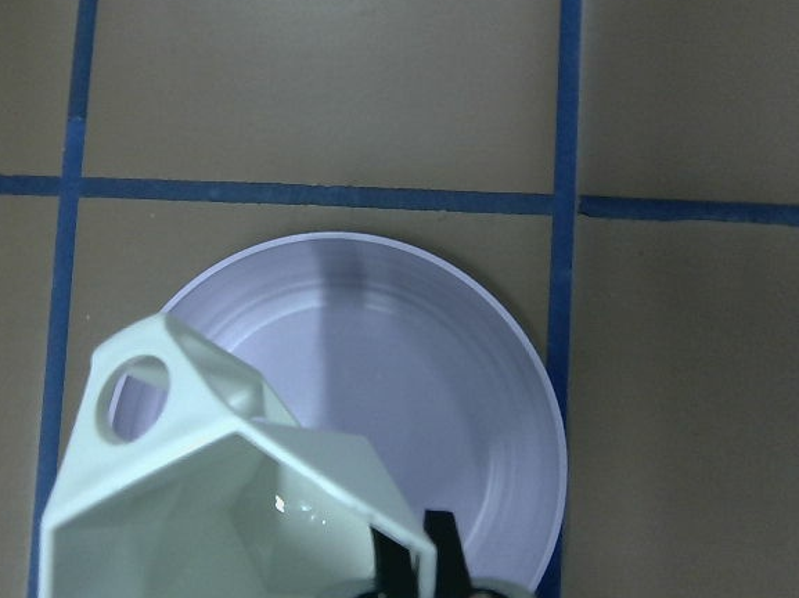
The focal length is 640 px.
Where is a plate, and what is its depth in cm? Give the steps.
Pixel: (374, 338)
Edges: (260, 244), (563, 504)
Span in the image = √((563 - 260)² + (504 - 244)²) = 399 px
Physical span ≈ 16.7 cm
Distance = focal length · physical span / span in the image = 640 · 16.7 / 399 = 26.8 cm
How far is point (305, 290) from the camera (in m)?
0.29
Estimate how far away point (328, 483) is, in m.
0.15
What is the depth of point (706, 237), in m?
0.29
